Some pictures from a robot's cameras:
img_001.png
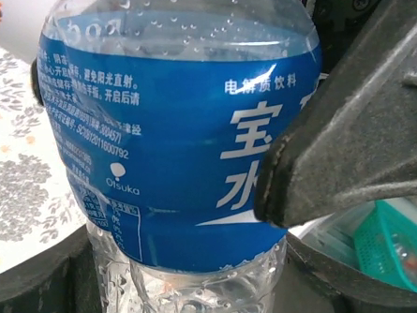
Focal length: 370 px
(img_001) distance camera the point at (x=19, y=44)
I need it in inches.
29.2 inches, roughly.

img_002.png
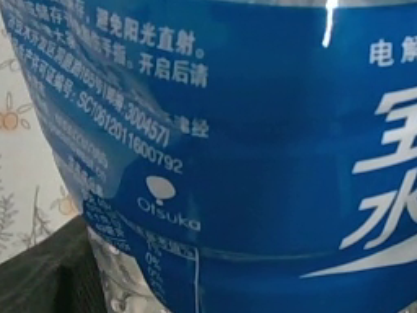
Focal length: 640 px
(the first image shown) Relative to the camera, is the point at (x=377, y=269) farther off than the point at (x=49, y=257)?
Yep

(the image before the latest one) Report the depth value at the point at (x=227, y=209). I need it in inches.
3.2 inches or so.

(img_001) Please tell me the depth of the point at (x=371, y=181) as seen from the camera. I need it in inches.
Its depth is about 2.8 inches.

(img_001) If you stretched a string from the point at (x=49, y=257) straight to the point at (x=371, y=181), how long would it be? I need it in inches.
It's about 3.2 inches.

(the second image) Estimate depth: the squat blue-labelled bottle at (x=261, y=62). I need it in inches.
About 2.2 inches.

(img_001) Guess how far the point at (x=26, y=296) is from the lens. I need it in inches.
Depth: 2.6 inches.

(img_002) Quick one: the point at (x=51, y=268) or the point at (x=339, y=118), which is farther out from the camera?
The point at (x=51, y=268) lies farther out.

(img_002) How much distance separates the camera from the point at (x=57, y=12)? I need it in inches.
The point at (x=57, y=12) sits about 2.7 inches away.

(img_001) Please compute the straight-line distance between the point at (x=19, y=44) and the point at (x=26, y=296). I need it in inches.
Straight line: 31.8 inches.

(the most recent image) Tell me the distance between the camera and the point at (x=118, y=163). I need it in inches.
Maybe 2.8 inches.

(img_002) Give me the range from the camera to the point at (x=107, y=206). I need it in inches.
Estimated at 3.0 inches.

